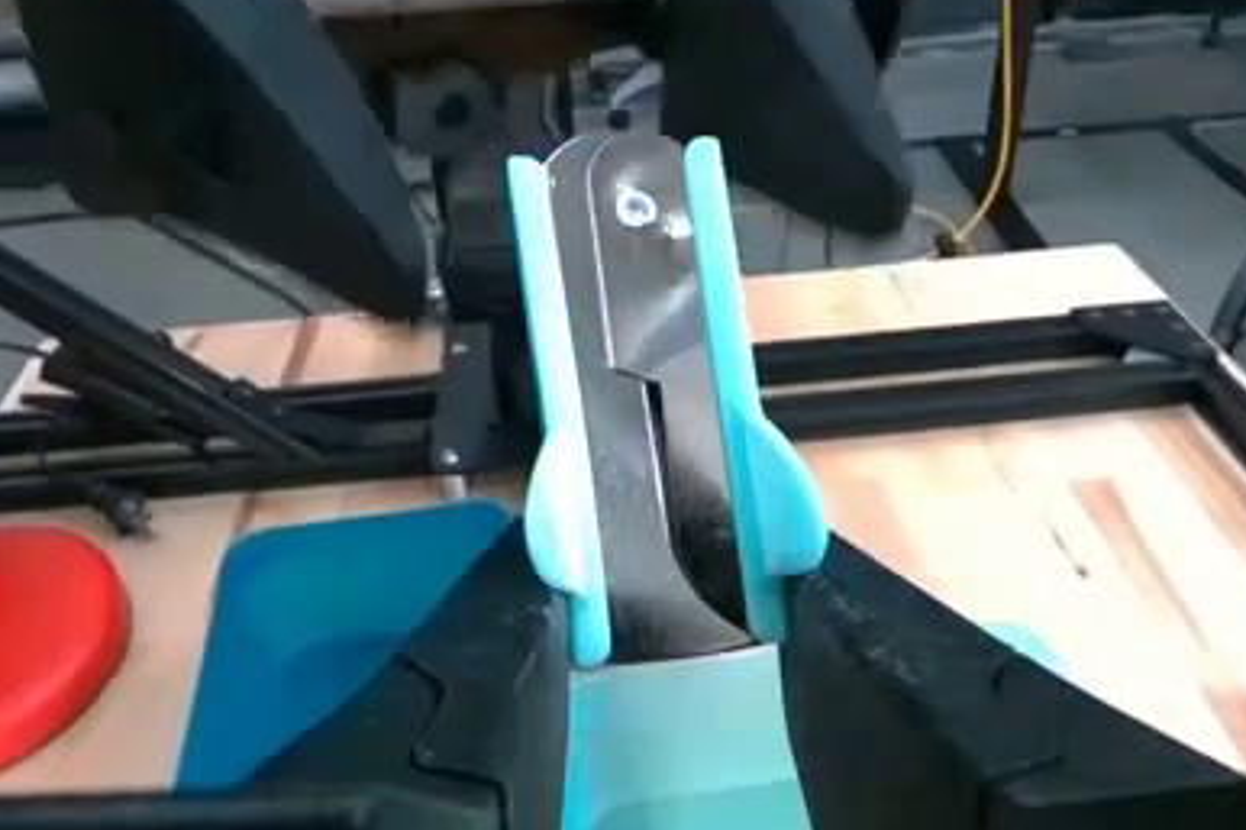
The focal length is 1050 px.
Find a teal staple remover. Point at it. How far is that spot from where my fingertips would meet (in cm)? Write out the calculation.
Where the fingertips would meet: at (684, 561), depth: about 10.9 cm
Teal staple remover: at (676, 508), depth: about 10.2 cm
Forward = object depth - fingertip depth = 10.2 - 10.9 = -0.7 cm
Right of the fingertips: about -0.1 cm
Down from the fingertips: about -0.6 cm
Distance = sqrt(forward^2 + right^2 + down^2) = sqrt((-0.7)^2 + (-0.1)^2 + (-0.6)^2) = 0.9 cm
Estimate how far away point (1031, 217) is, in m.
2.498
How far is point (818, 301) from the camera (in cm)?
71.4
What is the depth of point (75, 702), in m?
0.470
